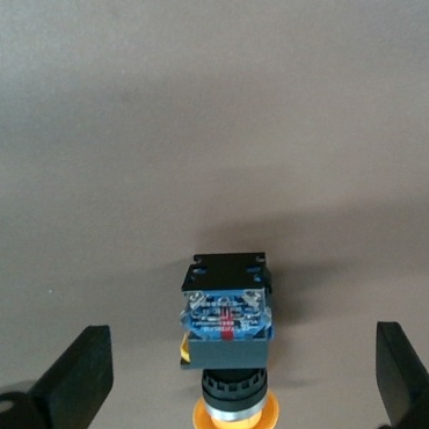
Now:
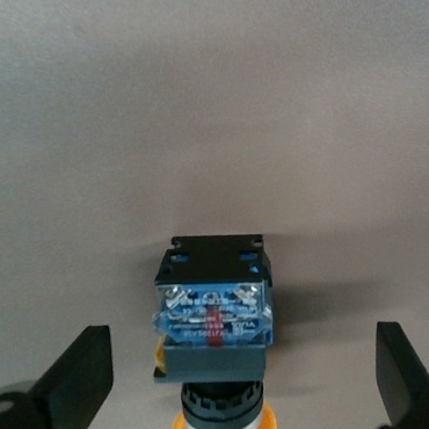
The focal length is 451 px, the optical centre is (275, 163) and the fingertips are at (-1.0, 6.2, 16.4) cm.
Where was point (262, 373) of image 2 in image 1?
[265, 362]
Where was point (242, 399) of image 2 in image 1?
[250, 383]
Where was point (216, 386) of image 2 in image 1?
[229, 372]
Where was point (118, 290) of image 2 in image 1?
[152, 294]
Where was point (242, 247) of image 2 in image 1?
[249, 262]
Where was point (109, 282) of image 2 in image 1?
[143, 287]
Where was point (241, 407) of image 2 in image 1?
[249, 390]
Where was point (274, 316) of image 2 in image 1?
[273, 314]
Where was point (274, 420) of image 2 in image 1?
[276, 403]
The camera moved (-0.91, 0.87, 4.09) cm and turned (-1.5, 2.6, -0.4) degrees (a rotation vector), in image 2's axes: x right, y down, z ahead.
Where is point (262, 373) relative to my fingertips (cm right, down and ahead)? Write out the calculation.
In image 1: (265, 362)
Lens distortion: small
Corrected for the turn = (265, 362) rotated by (1.5, -2.6, 0.4) degrees = (243, 348)
Parallax in y = 348 − 373 = -25 px
Pixels from centre = 348 − 163 = 185 px
Depth = (focal length × move down − pixels from centre × move ahead) ÷ parallax = (451 × 0.87 − 185 × 4.09) ÷ (-25) = (392.37 − 756.65) ÷ (-25) = -364.28 ÷ (-25) = 14.6 cm
Right of the camera = (x − centre x) × depth ÷ focal length = (262 − 275) × 14.6 ÷ 451 = -0.4 cm
Down from the camera = (y − centre y) × depth ÷ focal length = (373 − 163) × 14.6 ÷ 451 = 6.8 cm
Offset = (right, down, depth) − fingertips = (-0.4, 6.8, 14.6) − (-1.0, 6.2, 16.4) = (0.6, 0.6, -1.8) cm
Is that point where the fingertips would close? yes
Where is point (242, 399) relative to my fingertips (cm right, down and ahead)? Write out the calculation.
In image 1: (250, 383)
Lens distortion: small
Corrected for the turn = (250, 383) rotated by (1.5, -2.6, 0.4) degrees = (228, 369)
Parallax in y = 369 − 399 = -30 px
Pixels from centre = 369 − 163 = 206 px
Depth = (focal length × move down − pixels from centre × move ahead) ÷ parallax = (451 × 0.87 − 206 × 4.09) ÷ (-30) = (392.37 − 842.54) ÷ (-30) = -450.17 ÷ (-30) = 15.0 cm
Right of the camera = (x − centre x) × depth ÷ focal length = (242 − 275) × 15.0 ÷ 451 = -1.1 cm
Down from the camera = (y − centre y) × depth ÷ focal length = (399 − 163) × 15.0 ÷ 451 = 7.8 cm
Offset = (right, down, depth) − fingertips = (-1.1, 7.8, 15.0) − (-1.0, 6.2, 16.4) = (-0.1, 1.6, -1.4) cm
Is that point where the fingertips would close? maybe
